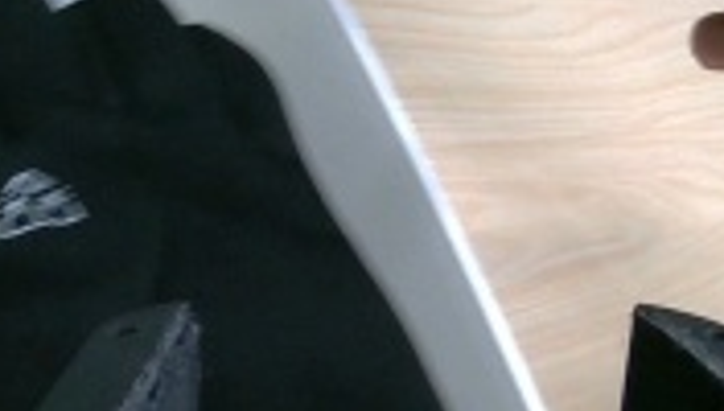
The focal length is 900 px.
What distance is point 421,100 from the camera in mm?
410

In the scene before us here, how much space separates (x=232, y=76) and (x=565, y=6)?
35.0 cm

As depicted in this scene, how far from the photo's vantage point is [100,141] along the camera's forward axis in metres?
0.186

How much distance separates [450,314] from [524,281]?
164mm

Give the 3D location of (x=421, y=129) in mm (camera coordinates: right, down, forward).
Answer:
(25, -32, 398)

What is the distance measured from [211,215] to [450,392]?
78 millimetres

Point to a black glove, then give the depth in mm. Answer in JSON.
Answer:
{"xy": [80, 236], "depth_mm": 169}

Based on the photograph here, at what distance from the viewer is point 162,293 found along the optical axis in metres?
0.166

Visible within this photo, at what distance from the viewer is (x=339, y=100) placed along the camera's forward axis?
0.250m

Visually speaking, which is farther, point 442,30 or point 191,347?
point 442,30

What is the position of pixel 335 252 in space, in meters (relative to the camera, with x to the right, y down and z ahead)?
(-0.006, 0.010, 0.188)

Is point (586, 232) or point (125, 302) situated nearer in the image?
point (125, 302)

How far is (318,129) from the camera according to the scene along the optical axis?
256 mm

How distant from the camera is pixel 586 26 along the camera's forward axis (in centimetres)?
52.8

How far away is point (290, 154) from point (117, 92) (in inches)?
1.60

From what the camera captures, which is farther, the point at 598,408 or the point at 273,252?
the point at 598,408

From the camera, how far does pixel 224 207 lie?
0.184 meters

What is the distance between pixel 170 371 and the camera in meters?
0.086
